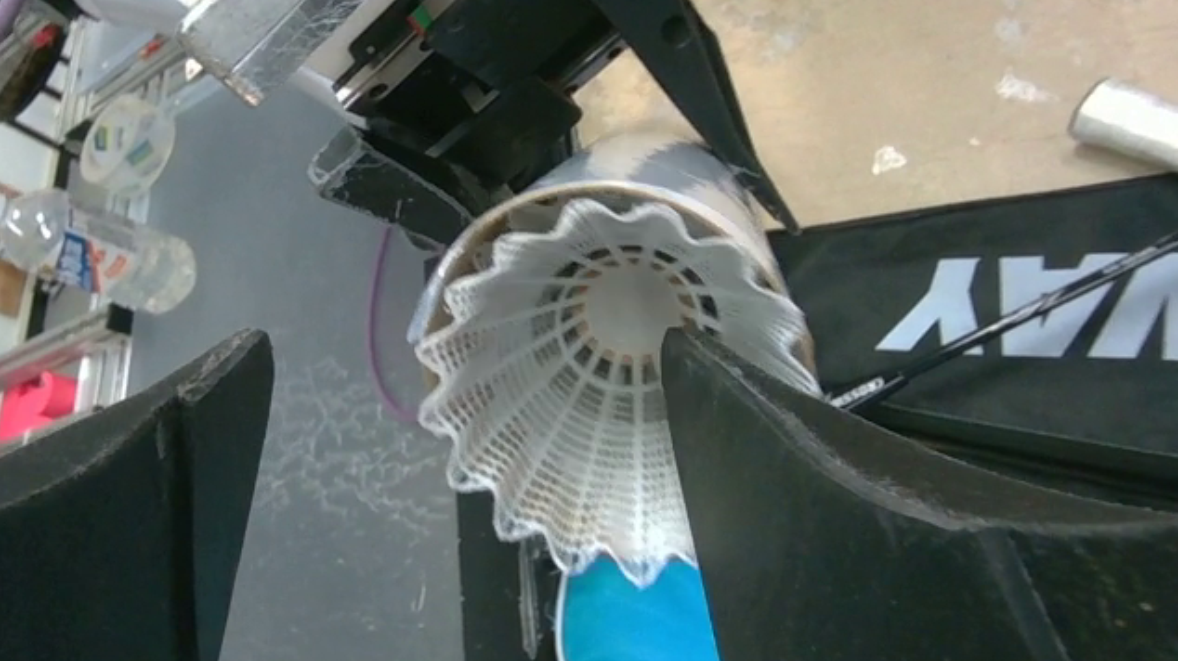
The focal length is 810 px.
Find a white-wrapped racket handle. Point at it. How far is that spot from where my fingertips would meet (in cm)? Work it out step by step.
Where the fingertips would meet: pixel (466, 338), depth ≈ 15.0 cm
White-wrapped racket handle: pixel (1130, 123), depth ≈ 36.0 cm
Ahead = object depth - fingertip depth = 36.0 - 15.0 = 21.0 cm
Right of the fingertips ≈ 29.7 cm
Down from the fingertips ≈ -7.5 cm
Total distance = √(ahead² + right² + down²) = √(21.0² + 29.7² + (-7.5)²) = 37.1 cm
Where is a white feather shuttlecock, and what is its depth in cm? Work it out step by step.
Pixel: (545, 400)
Edge pixels: (496, 528), (700, 240)
Size in pixels = √((700 - 496)² + (528 - 240)²) = 353 px
Actual size ≈ 6.0 cm
Distance = focal length · actual size / size in pixels = 810 · 6.0 / 353 = 13.8 cm
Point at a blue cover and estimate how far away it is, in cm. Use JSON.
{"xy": [632, 632], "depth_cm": 41.7}
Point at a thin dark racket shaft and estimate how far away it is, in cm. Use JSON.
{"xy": [879, 387], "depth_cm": 36.8}
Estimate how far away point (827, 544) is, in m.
0.082
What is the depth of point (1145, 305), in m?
0.350
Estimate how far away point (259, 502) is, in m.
0.627
